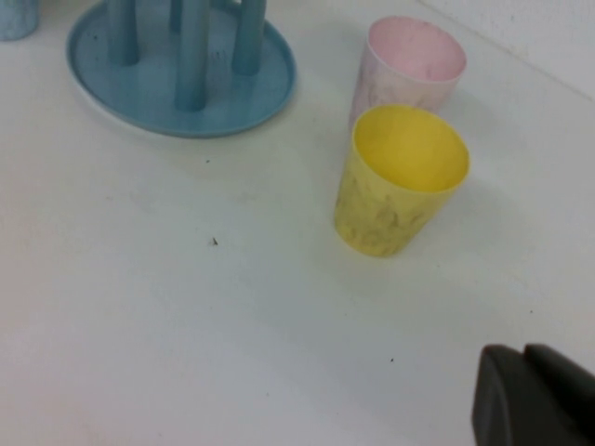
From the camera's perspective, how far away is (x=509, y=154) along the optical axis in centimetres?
50.3

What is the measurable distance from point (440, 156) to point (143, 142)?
0.707 ft

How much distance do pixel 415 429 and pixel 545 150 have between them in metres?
0.31

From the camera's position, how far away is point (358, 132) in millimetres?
364

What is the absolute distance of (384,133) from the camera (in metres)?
0.38

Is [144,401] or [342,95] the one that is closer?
[144,401]

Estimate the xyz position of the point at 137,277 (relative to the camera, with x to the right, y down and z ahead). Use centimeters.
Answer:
(-10.0, 2.7, 35.6)

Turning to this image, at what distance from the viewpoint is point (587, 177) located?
505 mm

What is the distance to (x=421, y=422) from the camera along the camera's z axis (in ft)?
1.11

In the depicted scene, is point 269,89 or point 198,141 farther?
point 269,89

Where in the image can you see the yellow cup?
(400, 181)

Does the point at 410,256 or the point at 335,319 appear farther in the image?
the point at 410,256

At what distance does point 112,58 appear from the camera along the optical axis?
461mm

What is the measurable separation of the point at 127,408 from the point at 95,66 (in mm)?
281

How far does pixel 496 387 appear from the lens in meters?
0.10

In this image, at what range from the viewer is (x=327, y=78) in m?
0.52

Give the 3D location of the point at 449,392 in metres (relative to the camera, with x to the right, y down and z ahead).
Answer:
(0.096, 0.098, 0.353)

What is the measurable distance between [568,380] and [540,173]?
17.29 inches
